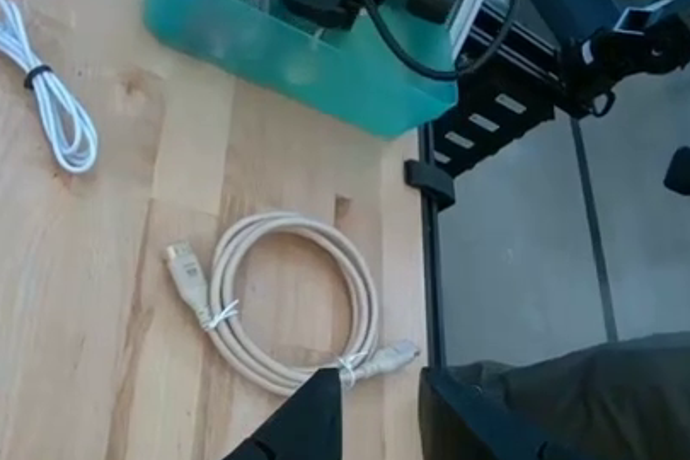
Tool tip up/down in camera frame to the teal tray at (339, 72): up
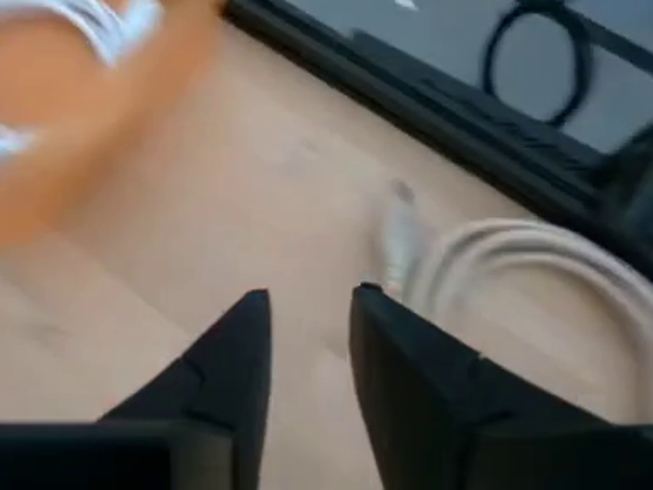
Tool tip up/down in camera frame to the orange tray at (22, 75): up
